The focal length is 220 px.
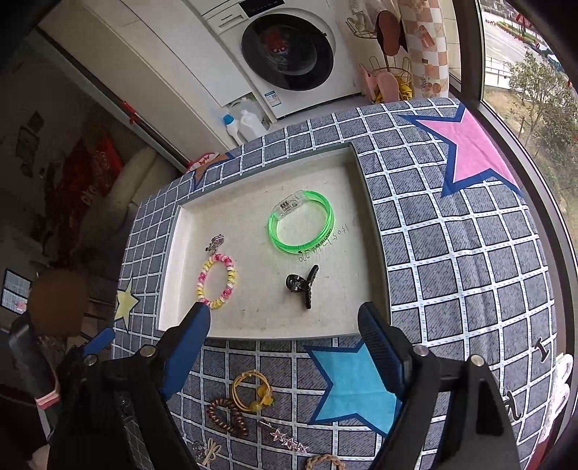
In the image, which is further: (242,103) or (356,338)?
(242,103)

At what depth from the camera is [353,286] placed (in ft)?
0.673

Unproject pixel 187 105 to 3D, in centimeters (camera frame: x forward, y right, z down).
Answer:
(86.2, -47.3, -70.2)

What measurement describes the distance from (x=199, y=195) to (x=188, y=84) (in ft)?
3.413

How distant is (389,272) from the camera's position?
0.198m

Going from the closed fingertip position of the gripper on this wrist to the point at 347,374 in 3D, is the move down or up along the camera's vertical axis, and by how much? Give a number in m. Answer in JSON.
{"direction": "down", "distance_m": 0.083}

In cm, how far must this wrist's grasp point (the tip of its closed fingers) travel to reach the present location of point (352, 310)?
9.7

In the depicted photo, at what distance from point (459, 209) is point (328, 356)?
0.208 m

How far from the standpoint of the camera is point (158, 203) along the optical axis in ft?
1.500

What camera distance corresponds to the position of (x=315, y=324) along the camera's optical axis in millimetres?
208

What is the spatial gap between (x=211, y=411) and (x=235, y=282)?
0.164 meters

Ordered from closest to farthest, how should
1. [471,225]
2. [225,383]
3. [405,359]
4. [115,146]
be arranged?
[405,359]
[471,225]
[225,383]
[115,146]

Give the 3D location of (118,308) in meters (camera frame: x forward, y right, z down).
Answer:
(0.390, -0.373, 0.139)

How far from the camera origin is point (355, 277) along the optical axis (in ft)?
0.682

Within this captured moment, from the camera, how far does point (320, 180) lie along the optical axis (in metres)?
0.273

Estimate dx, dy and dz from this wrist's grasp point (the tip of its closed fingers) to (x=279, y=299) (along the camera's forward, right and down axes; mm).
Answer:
(105, -4, 19)

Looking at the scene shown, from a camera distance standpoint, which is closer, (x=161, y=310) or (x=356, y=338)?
(x=356, y=338)

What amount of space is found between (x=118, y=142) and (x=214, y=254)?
1.531m

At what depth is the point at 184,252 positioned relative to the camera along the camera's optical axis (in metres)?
0.337

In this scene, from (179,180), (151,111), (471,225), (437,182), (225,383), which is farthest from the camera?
(151,111)

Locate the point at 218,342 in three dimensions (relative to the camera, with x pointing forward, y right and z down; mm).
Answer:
(250, -80, 119)

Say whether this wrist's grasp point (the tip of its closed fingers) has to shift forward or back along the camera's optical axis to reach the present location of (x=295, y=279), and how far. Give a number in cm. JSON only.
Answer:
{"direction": "forward", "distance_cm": 8.6}

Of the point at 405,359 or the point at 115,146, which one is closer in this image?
the point at 405,359

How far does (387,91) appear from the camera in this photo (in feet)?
2.798

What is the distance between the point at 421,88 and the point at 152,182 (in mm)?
1466

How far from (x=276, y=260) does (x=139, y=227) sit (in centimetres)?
40.8

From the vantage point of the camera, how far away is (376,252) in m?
0.205
